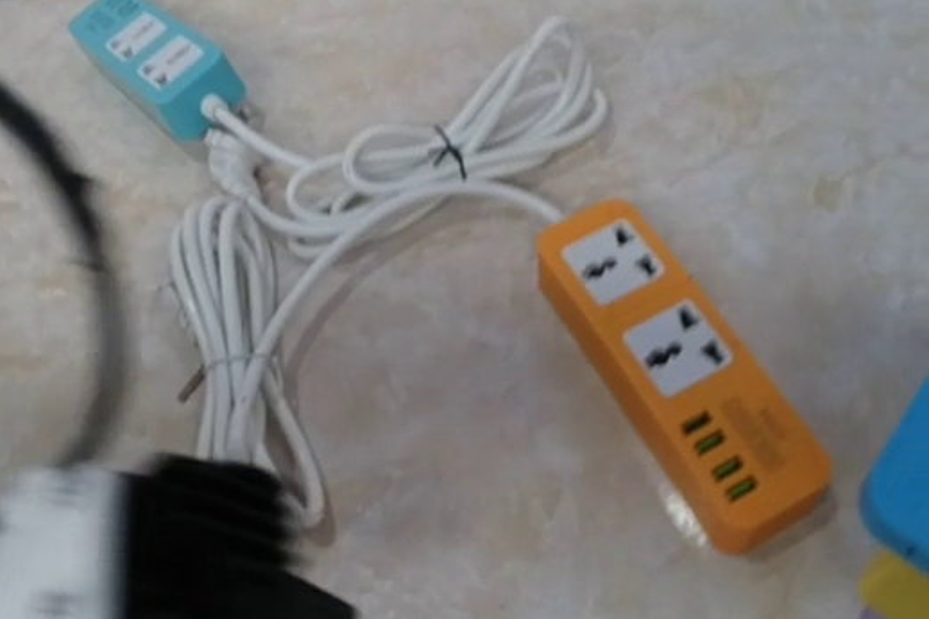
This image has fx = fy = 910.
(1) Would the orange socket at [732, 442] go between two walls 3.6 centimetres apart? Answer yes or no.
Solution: no
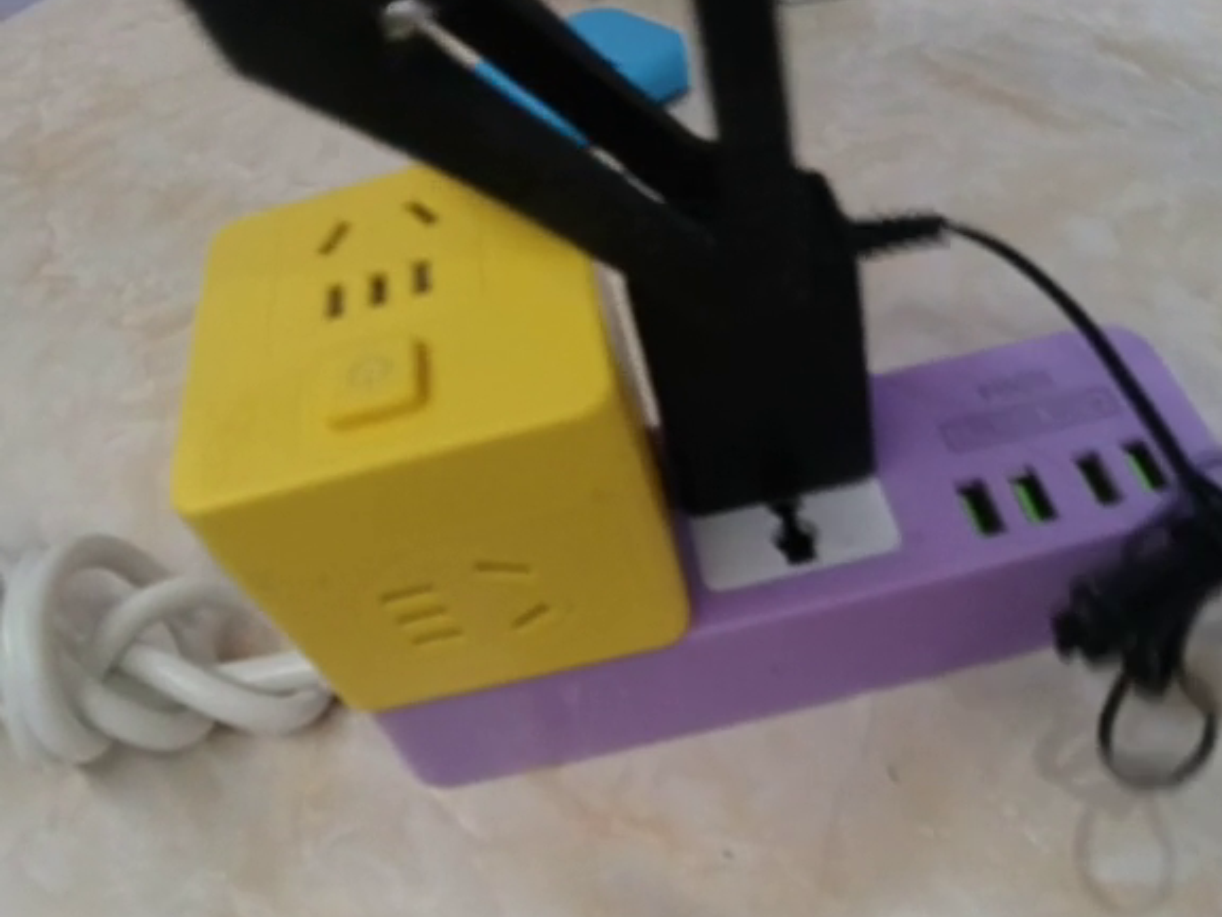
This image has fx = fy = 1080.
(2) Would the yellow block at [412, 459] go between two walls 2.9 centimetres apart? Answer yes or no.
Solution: no
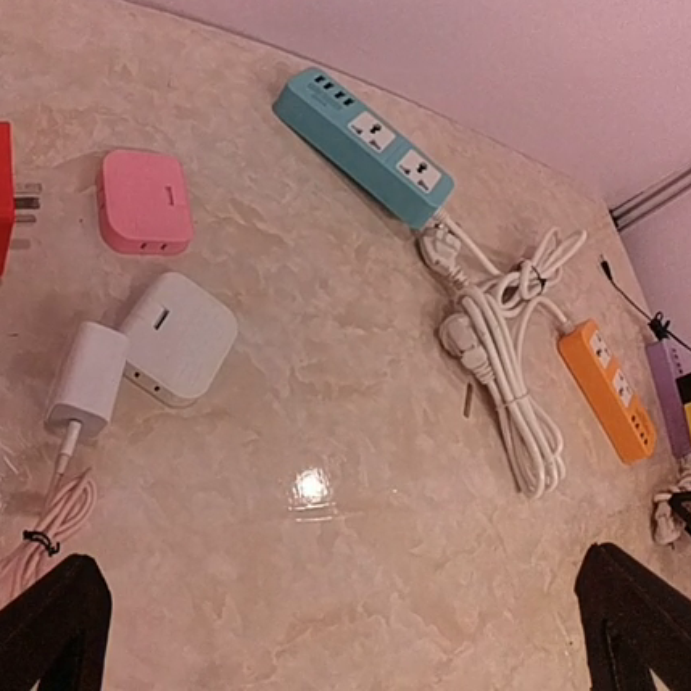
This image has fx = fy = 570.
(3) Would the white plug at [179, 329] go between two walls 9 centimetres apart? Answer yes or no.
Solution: yes
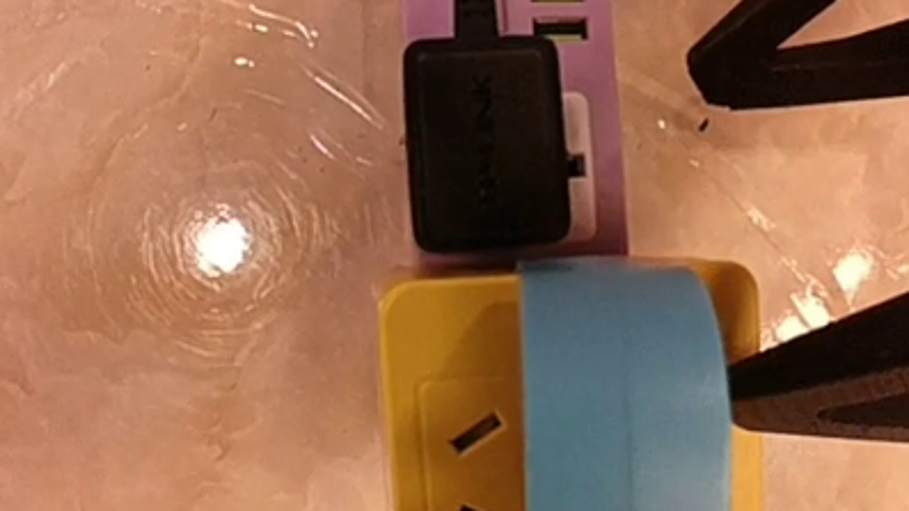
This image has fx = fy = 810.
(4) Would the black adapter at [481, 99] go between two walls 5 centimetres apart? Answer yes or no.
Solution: yes
